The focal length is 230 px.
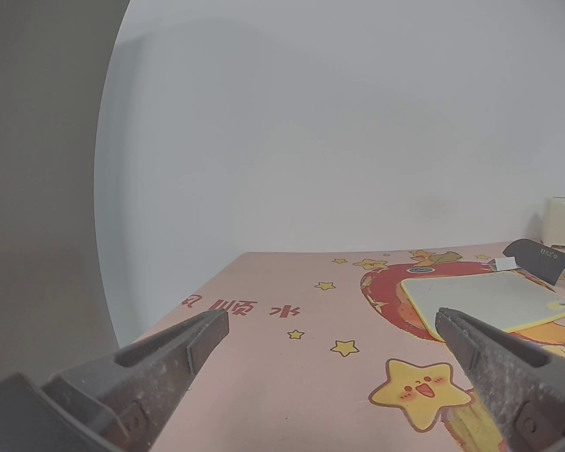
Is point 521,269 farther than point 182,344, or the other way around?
point 521,269

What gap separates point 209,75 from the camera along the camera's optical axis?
62.8 centimetres

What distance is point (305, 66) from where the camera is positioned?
1.905 ft

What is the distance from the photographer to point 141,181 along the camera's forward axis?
2.318 ft

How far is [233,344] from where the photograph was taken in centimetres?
25.1

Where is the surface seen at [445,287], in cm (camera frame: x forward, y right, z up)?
(33.4, 28.0, -11.6)

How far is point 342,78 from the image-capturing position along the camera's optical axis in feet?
1.866

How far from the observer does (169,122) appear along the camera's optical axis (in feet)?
2.189

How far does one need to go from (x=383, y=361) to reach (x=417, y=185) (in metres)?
0.543

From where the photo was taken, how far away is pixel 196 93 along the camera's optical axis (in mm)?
642

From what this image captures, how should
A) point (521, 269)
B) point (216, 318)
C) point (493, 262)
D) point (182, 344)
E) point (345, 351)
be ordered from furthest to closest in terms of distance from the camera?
1. point (493, 262)
2. point (521, 269)
3. point (345, 351)
4. point (216, 318)
5. point (182, 344)

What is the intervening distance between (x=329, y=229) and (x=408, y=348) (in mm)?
441

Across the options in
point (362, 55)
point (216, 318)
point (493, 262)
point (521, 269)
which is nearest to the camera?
point (216, 318)

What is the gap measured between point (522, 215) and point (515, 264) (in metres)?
0.395

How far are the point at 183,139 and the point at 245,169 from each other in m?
0.231

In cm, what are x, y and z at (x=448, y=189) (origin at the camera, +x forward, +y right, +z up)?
(56.3, 49.4, 10.2)

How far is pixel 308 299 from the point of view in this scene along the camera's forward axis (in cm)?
36.4

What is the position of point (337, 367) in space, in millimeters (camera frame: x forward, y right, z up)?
(203, 49, -141)

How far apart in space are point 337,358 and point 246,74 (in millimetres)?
736

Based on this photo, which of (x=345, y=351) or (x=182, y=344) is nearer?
(x=182, y=344)

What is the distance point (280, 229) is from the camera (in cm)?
65.4

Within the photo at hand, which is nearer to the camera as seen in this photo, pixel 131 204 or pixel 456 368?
pixel 456 368

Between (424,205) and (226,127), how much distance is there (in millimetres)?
632
